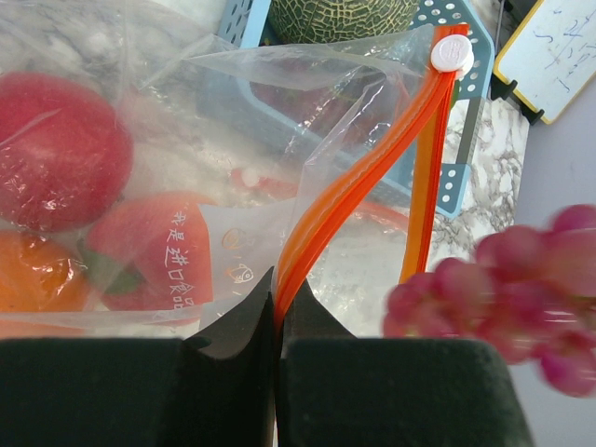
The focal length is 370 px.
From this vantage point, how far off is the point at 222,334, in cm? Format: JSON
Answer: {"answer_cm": 7.9}
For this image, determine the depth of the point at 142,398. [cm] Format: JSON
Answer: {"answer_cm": 3.0}
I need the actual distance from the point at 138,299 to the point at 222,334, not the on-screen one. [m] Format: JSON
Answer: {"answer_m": 0.214}
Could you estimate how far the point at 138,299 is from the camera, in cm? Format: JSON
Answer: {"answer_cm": 26.5}
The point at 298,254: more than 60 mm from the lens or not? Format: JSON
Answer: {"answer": true}
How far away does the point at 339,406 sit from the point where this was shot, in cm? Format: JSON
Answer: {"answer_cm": 3.0}
